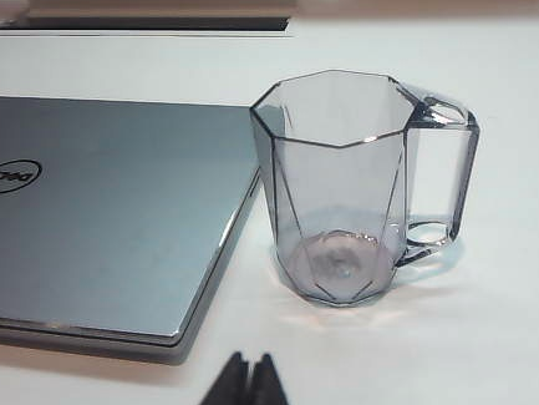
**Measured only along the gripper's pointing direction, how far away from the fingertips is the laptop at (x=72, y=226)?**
20 centimetres

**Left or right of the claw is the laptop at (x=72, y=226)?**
left

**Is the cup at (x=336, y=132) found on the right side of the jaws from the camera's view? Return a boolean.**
true

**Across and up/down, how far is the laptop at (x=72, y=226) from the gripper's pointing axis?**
left: 13 centimetres, then down: 13 centimetres

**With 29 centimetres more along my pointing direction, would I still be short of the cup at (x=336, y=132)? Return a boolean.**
false

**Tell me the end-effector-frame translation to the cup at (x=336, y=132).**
right: 2 centimetres, then down: 7 centimetres, then forward: 21 centimetres

